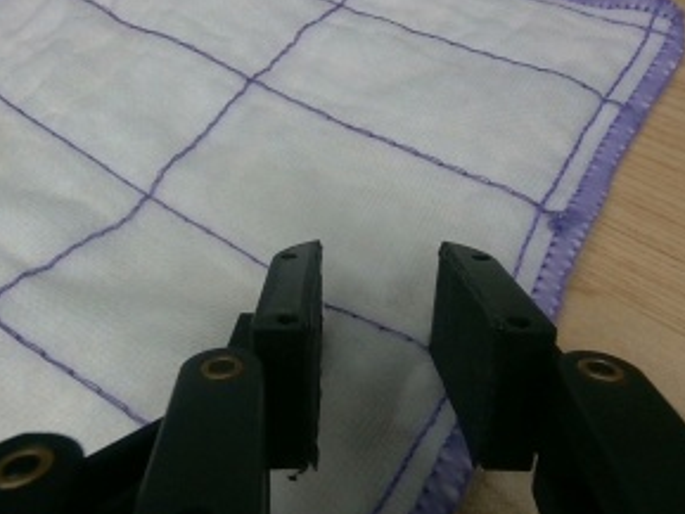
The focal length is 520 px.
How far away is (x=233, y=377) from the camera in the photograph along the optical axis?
65 millimetres

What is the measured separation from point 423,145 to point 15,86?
0.124m

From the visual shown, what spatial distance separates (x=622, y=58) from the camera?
16.0 cm

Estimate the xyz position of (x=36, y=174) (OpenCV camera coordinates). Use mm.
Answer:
(-82, -22, 136)

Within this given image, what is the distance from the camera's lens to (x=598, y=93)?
0.152m

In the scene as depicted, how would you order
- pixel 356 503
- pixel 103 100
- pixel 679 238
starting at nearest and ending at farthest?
pixel 356 503
pixel 679 238
pixel 103 100

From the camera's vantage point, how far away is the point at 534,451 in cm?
7.3

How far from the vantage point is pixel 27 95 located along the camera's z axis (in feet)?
0.497

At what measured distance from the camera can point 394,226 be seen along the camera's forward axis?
0.128 meters

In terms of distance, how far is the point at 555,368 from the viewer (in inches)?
2.71

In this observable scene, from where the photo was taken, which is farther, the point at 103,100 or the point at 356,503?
the point at 103,100

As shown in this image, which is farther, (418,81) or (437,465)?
(418,81)

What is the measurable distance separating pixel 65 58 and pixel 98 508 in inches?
5.88

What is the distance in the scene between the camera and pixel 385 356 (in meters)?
0.112

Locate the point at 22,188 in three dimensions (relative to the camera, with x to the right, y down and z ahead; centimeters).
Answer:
(-8.5, -1.8, 13.4)

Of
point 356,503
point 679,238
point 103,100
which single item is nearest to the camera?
point 356,503

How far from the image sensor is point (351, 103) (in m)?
0.150

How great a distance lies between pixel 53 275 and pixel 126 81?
67mm

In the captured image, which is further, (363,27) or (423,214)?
(363,27)

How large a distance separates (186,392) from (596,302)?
9.6 centimetres

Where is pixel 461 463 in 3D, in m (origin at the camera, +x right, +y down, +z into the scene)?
(0.023, 0.040, 0.101)

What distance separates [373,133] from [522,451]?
9.5 cm
